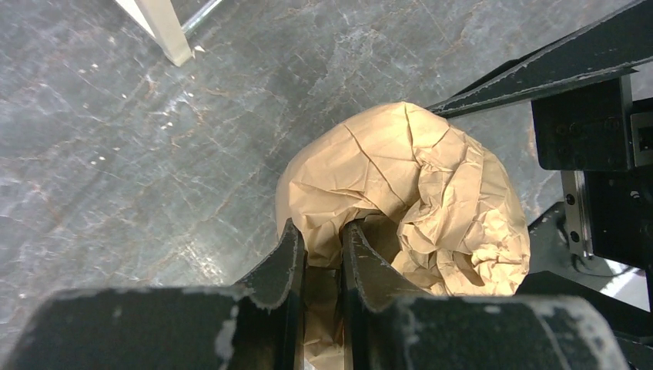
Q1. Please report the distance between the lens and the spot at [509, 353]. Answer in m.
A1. 0.030 m

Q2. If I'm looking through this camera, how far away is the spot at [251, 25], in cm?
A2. 30.6 cm

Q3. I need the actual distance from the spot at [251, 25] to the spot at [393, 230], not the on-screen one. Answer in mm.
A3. 265 mm

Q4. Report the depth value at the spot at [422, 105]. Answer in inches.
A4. 13.5 in

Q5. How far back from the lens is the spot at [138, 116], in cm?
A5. 28.2 cm

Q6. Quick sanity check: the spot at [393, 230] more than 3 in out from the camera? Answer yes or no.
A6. yes

